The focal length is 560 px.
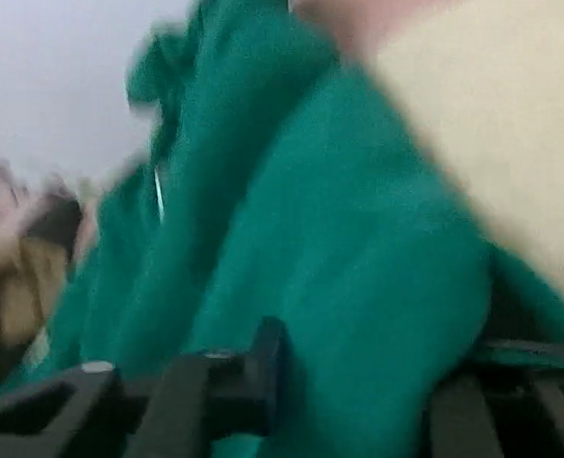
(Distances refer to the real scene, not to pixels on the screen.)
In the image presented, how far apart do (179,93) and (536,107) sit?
0.296 meters

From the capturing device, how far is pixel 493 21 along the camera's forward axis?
0.843 feet

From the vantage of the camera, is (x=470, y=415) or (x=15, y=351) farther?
(x=15, y=351)

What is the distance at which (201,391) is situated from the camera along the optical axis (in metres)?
0.081

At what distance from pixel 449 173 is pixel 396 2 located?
0.531ft

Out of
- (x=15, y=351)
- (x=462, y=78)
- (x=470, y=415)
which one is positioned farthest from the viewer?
(x=15, y=351)

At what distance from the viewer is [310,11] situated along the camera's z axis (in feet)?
1.335

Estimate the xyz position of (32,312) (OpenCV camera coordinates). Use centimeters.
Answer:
(-27.7, 9.5, 56.9)

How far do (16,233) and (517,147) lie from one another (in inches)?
21.51

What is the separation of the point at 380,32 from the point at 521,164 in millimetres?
171

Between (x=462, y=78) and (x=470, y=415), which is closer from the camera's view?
(x=470, y=415)

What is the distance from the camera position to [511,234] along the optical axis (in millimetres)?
191

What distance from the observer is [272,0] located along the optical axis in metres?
0.344

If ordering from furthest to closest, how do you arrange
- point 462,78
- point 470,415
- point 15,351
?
point 15,351 → point 462,78 → point 470,415

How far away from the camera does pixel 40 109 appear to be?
5.377ft

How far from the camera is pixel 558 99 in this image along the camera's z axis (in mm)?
202

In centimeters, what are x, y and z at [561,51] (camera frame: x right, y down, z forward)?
(12.1, -7.6, 21.1)

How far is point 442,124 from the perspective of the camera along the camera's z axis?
250 mm

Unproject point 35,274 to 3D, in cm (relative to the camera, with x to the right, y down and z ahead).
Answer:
(-26.9, 5.2, 56.5)

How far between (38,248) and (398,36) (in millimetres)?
440

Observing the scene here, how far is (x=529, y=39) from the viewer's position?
23.1cm

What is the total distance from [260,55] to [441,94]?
3.70 inches
